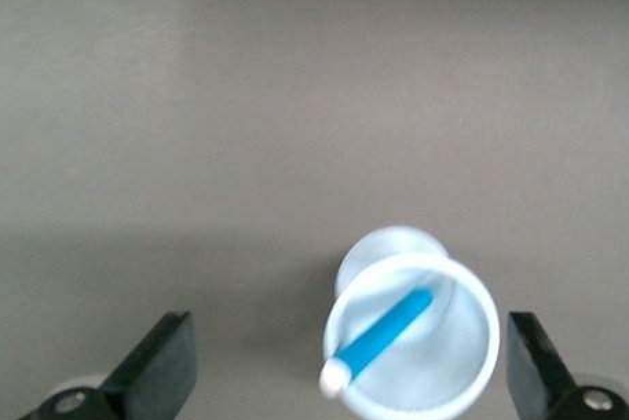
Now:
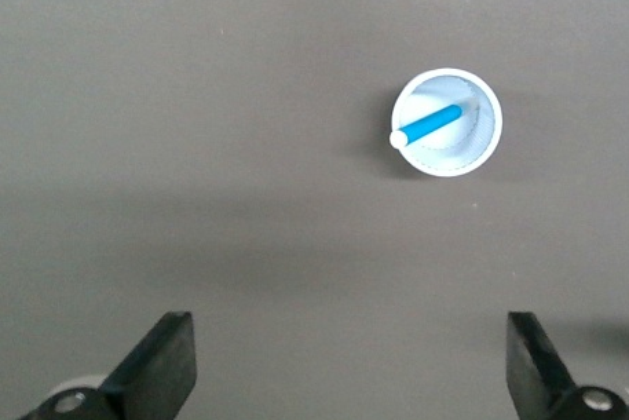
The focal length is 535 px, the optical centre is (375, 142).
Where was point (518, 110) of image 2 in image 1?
[509, 285]
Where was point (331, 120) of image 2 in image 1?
[238, 301]
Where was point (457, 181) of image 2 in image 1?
hidden
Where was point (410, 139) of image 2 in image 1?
[356, 370]
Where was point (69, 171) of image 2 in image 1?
out of view
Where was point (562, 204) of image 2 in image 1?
hidden
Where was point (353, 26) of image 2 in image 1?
[273, 166]
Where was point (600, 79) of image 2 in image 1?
[618, 239]
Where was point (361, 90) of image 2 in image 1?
[284, 257]
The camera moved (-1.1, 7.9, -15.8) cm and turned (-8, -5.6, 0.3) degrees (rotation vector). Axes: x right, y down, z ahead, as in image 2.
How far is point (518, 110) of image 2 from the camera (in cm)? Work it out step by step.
In image 1: (509, 285)
Lens distortion: small
Corrected for the turn = (509, 285) rotated by (8, 5.6, -0.3) degrees = (562, 209)
Parallax in y = 209 - 110 = 99 px
Pixels from centre = 209 - 142 = 67 px
Depth = (focal length * move down - pixels from centre * move ahead) / parallax = (535 * 7.9 - 67 * (-15.8)) / 99 = (4226.5 - (-1058.6)) / 99 = 5285.1 / 99 = 53.4 cm
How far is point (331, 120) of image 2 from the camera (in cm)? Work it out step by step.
In image 1: (238, 301)
Lens distortion: small
Corrected for the turn = (238, 301) rotated by (8, 5.6, -0.3) degrees = (296, 221)
Parallax in y = 221 - 120 = 101 px
Pixels from centre = 221 - 142 = 79 px
Depth = (focal length * move down - pixels from centre * move ahead) / parallax = (535 * 7.9 - 79 * (-15.8)) / 101 = (4226.5 - (-1248.2)) / 101 = 5474.7 / 101 = 54.2 cm
